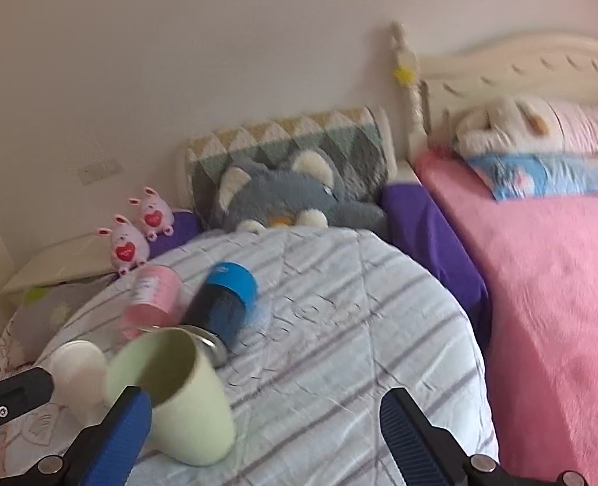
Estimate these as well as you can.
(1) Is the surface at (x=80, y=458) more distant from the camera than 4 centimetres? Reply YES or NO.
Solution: YES
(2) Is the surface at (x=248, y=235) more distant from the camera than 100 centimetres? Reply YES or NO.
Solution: NO
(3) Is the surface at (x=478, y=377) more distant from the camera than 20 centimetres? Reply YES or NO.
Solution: YES
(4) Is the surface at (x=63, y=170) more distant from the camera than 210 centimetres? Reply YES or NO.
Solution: NO
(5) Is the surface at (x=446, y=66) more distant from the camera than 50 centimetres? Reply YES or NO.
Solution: YES
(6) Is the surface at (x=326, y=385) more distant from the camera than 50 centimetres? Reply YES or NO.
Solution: NO
